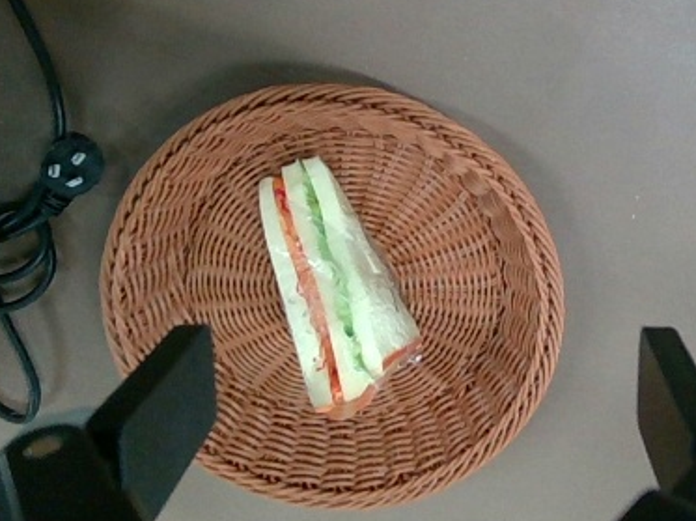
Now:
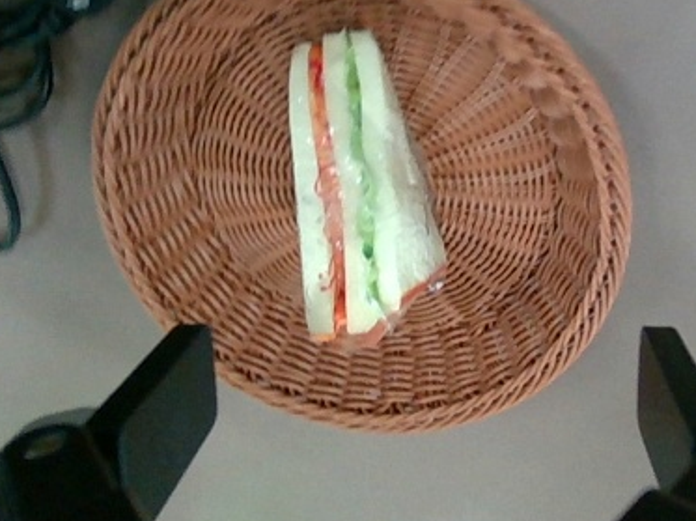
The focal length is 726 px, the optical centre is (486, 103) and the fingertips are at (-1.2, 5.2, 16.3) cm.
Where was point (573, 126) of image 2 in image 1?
[495, 196]
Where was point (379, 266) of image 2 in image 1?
[360, 340]
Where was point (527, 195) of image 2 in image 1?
[475, 264]
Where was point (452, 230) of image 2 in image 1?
[420, 308]
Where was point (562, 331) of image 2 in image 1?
[527, 372]
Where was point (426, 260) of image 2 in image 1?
[399, 332]
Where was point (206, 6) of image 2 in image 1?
[182, 164]
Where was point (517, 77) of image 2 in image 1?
[445, 168]
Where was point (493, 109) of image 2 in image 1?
[431, 198]
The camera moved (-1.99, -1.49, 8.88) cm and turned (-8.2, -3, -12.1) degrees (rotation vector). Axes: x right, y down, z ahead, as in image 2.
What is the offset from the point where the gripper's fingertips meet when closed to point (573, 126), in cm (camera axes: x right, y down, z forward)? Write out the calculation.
In image 1: (495, 196)
Lens distortion: small
Corrected for the turn = (495, 196) rotated by (8.2, 3, 12.1) degrees = (524, 96)
Disparity in x = 524 - 573 = -49 px
Pixels from centre = 524 - 486 = 38 px
Depth = (focal length * move right - pixels from centre * move ahead) / disparity = (726 * (-1.99) - 38 * 8.88) / (-49) = (-1444.74 - 337.44) / (-49) = -1782.18 / (-49) = 36.4 cm
Right of the camera = (x - centre x) * depth / focal length = (573 - 486) * 36.4 / 726 = 4.4 cm
Down from the camera = (y - centre y) * depth / focal length = (126 - 103) * 36.4 / 726 = 1.2 cm
From the fingertips = (right, down, depth) - fingertips = (4.4, 1.2, 36.4) - (-1.2, 5.2, 16.3) = (5.6, -4.0, 20.1) cm
Would closing now pinch that exact spot? no
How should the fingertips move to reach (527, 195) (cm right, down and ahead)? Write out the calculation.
In image 1: (475, 264)
Lens distortion: small
Corrected for the turn = (475, 264) rotated by (8.2, 3, 12.1) degrees = (491, 157)
Disparity in y = 157 - 195 = -38 px
Pixels from centre = 157 - 103 = 54 px
Depth = (focal length * move down - pixels from centre * move ahead) / disparity = (726 * (-1.49) - 54 * 8.88) / (-38) = (-1081.74 - 479.52) / (-38) = -1561.26 / (-38) = 41.1 cm
Right of the camera = (x - centre x) * depth / focal length = (527 - 486) * 41.1 / 726 = 2.3 cm
Down from the camera = (y - centre y) * depth / focal length = (195 - 103) * 41.1 / 726 = 5.2 cm
From the fingertips = (right, down, depth) - fingertips = (2.3, 5.2, 41.1) - (-1.2, 5.2, 16.3) = (3.5, 0.0, 24.8) cm
Would closing now pinch that exact spot? no
